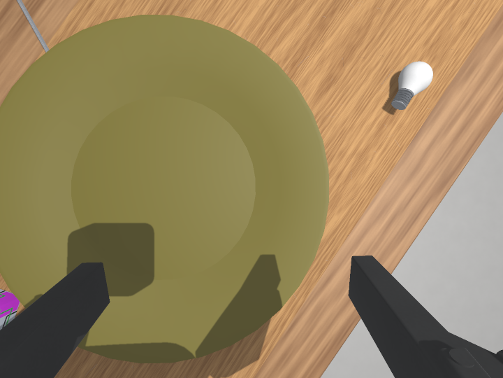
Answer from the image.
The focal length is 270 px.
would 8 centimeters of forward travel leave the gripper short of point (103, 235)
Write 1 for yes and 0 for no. 1
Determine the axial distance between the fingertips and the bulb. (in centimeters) 12.0 centimeters
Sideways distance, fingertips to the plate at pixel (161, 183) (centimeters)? left 6.1 centimeters
